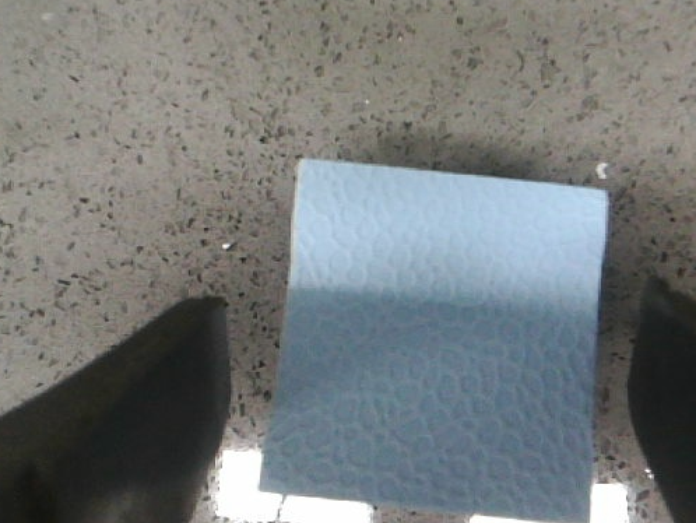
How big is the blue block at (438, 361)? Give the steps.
True span ≈ 5.9 cm
Opposite edges: (423, 508), (458, 175)
Span in pixels = √((458 - 423)² + (508 - 175)²) = 335 px
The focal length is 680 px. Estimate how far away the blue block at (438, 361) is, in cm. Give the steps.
Distance = focal length · true span / span in pixels = 680 · 5.9 / 335 = 12.0 cm
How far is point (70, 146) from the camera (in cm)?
19.3
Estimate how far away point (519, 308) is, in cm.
12.7
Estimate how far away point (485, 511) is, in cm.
12.1
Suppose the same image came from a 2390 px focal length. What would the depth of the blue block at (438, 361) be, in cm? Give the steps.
Distance = focal length · true span / span in pixels = 2390 · 5.9 / 335 = 42.1 cm
